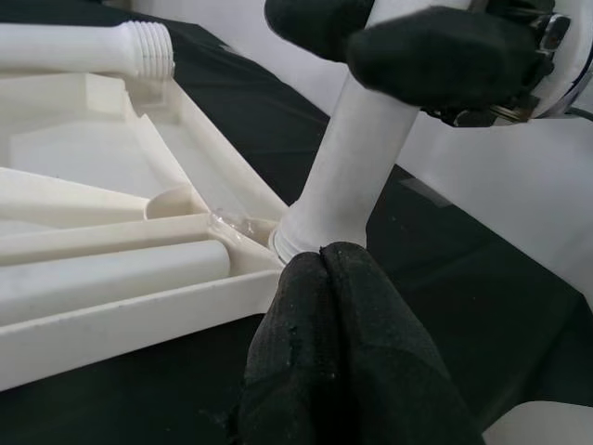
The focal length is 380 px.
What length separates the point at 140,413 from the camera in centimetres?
15.8

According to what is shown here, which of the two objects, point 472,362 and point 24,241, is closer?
point 24,241

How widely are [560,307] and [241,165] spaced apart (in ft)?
1.020

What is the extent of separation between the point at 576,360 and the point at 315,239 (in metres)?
0.246

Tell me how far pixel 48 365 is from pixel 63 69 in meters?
0.263

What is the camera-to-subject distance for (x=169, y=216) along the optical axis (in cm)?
22.4

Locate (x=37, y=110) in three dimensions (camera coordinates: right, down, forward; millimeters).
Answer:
(-203, -88, 295)

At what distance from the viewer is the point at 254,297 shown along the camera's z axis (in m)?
0.201

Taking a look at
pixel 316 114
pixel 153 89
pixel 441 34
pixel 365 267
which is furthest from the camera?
pixel 316 114

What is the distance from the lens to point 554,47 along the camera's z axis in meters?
0.137

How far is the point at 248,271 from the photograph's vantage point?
0.212m

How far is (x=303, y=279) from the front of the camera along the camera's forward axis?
3.10 inches

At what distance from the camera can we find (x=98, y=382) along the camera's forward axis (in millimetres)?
164

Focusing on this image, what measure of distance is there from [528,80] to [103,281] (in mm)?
192

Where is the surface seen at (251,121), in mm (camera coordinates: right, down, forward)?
(-54, -124, 458)

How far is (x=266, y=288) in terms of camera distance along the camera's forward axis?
0.202 m

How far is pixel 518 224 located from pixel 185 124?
34.9 centimetres

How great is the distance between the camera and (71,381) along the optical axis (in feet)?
0.529

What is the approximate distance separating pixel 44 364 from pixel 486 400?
0.239 metres

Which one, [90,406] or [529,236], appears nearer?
[90,406]

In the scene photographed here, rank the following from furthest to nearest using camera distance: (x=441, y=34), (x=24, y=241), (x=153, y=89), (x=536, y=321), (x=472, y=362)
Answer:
1. (x=153, y=89)
2. (x=536, y=321)
3. (x=472, y=362)
4. (x=24, y=241)
5. (x=441, y=34)

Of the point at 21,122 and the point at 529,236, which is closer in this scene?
the point at 21,122

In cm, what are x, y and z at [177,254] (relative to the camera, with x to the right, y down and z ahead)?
(-6.0, 1.6, 19.2)
